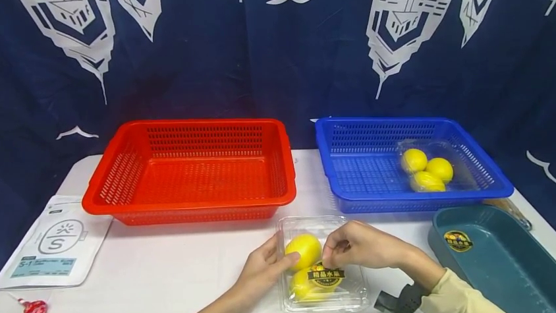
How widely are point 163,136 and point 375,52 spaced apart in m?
0.493

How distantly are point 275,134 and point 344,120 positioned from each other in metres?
0.169

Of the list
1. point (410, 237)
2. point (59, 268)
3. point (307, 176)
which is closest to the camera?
point (59, 268)

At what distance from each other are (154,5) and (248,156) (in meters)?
0.396

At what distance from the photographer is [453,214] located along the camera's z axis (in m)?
0.601

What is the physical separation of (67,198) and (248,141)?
39.0 centimetres

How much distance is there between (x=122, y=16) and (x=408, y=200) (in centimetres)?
63.1

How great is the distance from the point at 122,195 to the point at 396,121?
60.9 centimetres

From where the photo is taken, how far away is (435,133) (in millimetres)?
740

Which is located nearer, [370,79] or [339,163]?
[370,79]

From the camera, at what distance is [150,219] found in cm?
56.3

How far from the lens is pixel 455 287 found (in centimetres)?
36.0

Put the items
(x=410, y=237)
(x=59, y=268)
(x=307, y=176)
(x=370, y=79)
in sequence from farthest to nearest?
(x=307, y=176) → (x=370, y=79) → (x=410, y=237) → (x=59, y=268)

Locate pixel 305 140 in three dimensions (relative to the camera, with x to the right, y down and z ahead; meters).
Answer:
(0.067, -0.044, 0.757)

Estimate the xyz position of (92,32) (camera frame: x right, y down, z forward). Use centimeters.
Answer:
(-32.1, -23.9, 55.0)

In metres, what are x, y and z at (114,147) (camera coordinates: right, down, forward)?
(-0.311, -0.020, 0.614)

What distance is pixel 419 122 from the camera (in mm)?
724

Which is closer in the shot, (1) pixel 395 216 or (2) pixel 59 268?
(2) pixel 59 268

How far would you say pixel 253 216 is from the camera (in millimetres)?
596

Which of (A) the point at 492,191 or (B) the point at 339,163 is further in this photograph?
(B) the point at 339,163

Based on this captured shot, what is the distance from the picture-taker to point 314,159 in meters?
0.766

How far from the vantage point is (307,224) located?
535mm

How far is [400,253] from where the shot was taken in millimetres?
399
